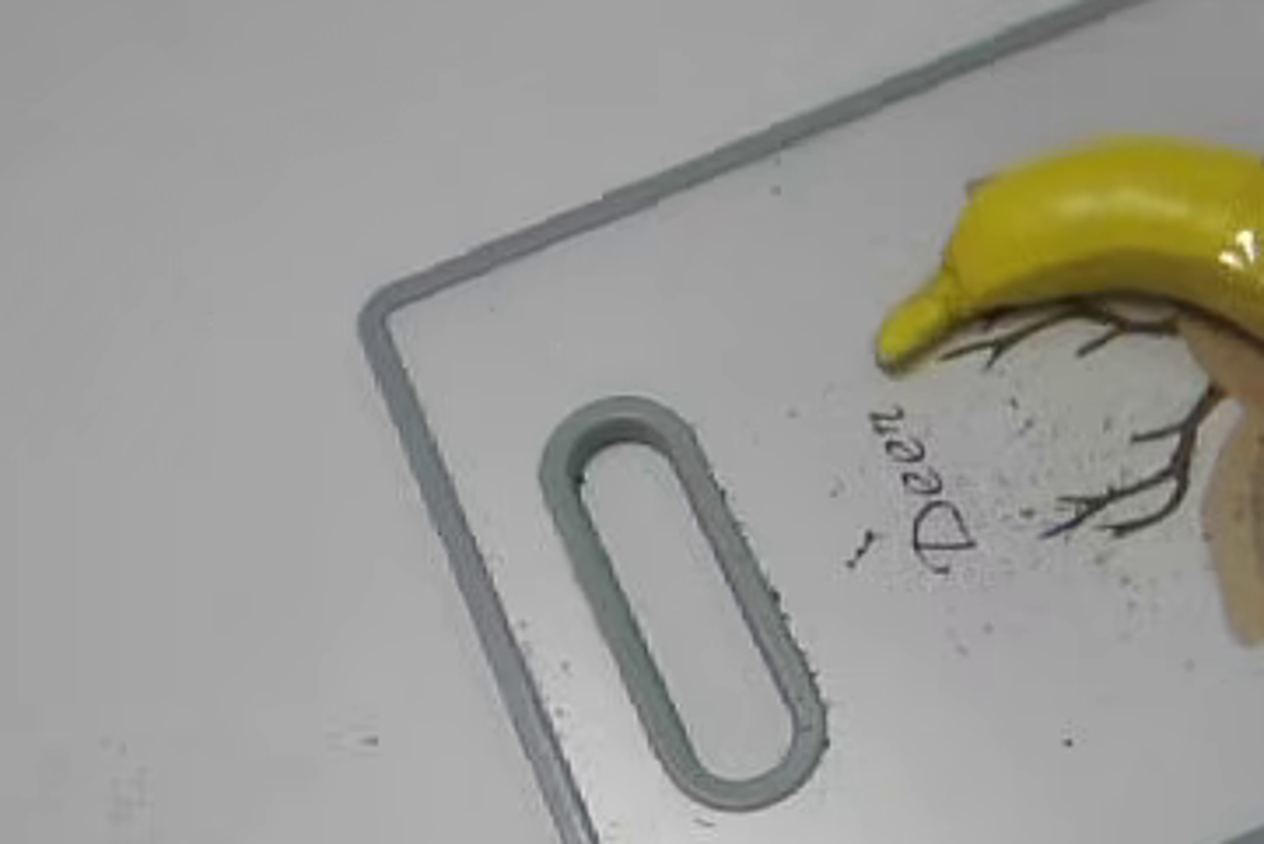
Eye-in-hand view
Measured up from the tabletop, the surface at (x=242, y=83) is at 0.000 metres.
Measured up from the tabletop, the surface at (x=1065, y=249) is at 0.029 metres.
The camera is 0.385 metres above the tabletop.
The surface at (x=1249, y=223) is 0.036 metres above the tabletop.
